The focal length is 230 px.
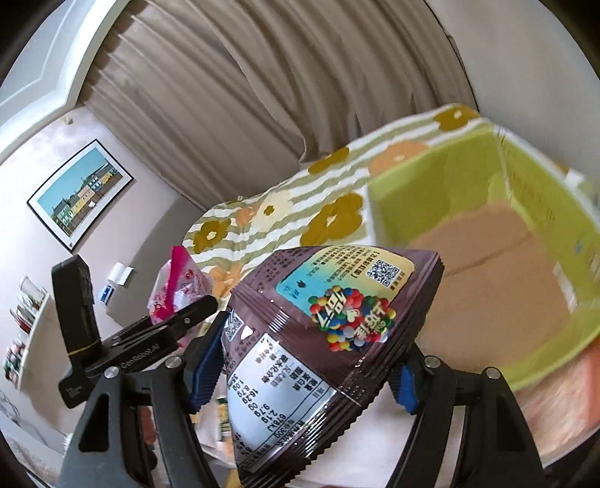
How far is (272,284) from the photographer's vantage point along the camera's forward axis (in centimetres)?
9.8

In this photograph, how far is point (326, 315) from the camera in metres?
0.082

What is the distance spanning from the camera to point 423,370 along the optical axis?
72 mm

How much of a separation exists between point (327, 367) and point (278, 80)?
4.707 ft

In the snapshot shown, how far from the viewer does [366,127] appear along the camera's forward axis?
4.112 ft

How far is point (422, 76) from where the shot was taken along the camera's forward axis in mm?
903

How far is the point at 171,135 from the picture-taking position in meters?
1.353

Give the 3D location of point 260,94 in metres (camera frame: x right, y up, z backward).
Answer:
(-0.225, 0.908, -1.051)

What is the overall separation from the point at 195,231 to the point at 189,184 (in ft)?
1.692

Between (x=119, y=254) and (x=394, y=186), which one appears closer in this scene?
(x=394, y=186)

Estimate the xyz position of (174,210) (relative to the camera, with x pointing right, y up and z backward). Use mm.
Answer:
(-968, 352, -1557)

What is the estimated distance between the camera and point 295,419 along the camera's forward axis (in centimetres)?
6.3

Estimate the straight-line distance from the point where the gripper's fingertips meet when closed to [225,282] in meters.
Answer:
0.995

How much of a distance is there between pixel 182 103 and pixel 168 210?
809 millimetres

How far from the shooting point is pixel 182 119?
4.227ft

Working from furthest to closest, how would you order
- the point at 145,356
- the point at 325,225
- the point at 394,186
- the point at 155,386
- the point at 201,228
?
the point at 201,228, the point at 325,225, the point at 394,186, the point at 145,356, the point at 155,386

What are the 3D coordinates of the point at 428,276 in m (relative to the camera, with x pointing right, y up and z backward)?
(0.055, -0.009, -0.088)

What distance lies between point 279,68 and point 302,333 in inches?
55.73

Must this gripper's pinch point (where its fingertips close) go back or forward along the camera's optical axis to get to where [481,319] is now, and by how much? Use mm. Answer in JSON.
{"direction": "forward", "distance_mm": 82}

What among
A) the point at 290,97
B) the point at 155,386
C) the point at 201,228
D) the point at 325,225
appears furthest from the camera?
the point at 201,228

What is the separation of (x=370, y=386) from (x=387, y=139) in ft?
3.722

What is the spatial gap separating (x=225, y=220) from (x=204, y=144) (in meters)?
0.644

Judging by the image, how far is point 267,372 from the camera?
0.076m

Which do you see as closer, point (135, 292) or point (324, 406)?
point (324, 406)

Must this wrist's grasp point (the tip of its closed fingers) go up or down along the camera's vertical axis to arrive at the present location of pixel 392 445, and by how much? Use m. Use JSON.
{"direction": "down", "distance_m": 0.188}

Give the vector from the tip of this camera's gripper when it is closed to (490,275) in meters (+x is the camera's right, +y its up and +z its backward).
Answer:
(0.254, 0.011, -0.102)

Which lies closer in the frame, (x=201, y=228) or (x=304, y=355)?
(x=304, y=355)
